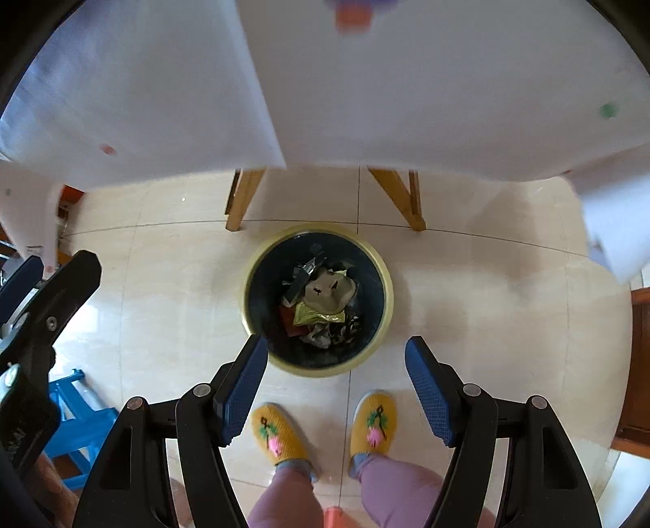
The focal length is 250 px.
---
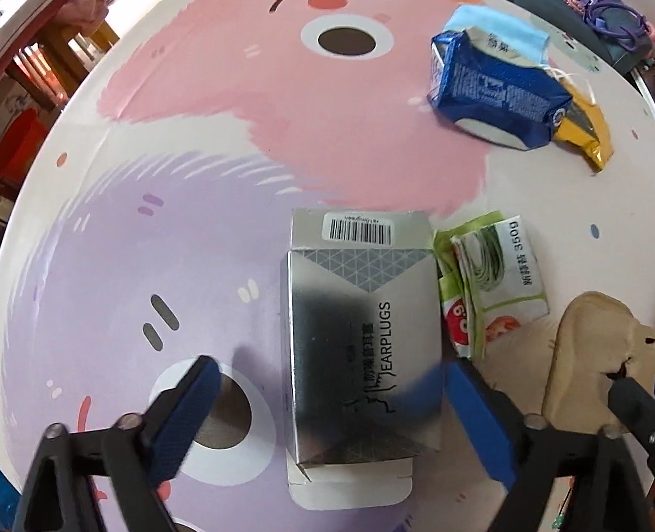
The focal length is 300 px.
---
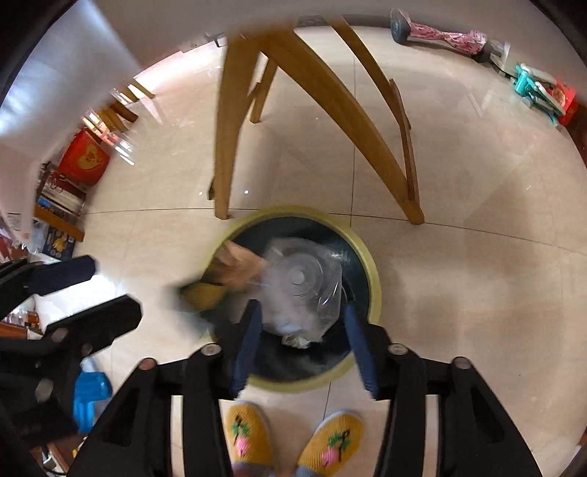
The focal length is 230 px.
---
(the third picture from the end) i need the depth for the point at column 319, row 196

49.8 cm

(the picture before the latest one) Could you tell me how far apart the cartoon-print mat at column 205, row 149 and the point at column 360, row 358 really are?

13.2 cm

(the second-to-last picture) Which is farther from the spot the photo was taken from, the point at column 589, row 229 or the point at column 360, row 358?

the point at column 589, row 229

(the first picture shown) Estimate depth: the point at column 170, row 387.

44.5 cm

